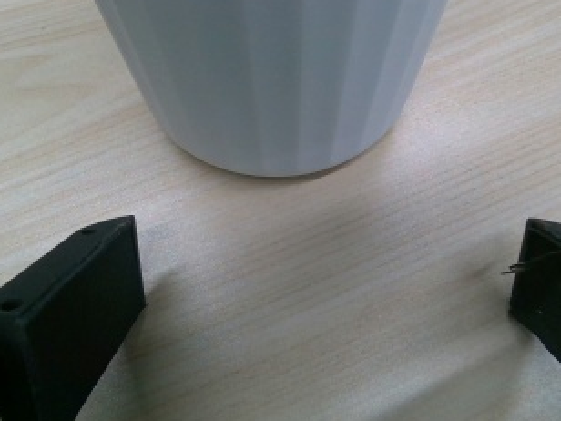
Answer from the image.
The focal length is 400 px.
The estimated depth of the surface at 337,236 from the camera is 110 mm.
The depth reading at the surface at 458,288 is 102 mm.
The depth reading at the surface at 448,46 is 140 mm.
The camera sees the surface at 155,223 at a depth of 114 mm.
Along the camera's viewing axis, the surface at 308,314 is 101 mm out.
